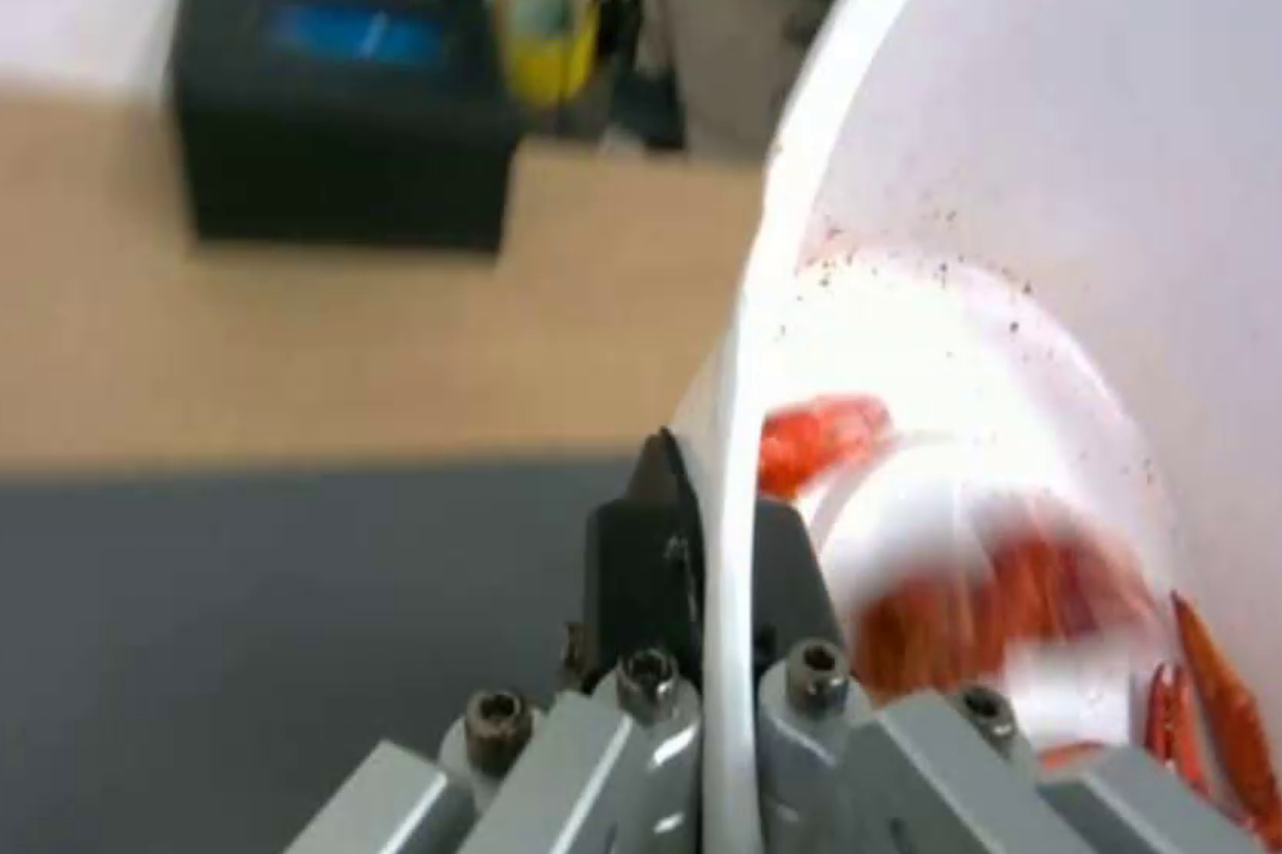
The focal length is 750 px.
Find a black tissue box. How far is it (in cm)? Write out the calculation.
Location: (346, 114)
Endpoints: (173, 92), (513, 108)
Size in the image = sqrt((513 - 173)**2 + (108 - 92)**2) = 340 px
Physical size ~ 19.4 cm
Depth = focal length * physical size / size in the image = 750 * 19.4 / 340 = 42.8 cm
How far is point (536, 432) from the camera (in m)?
0.465
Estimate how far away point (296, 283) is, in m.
0.473
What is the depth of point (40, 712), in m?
0.324
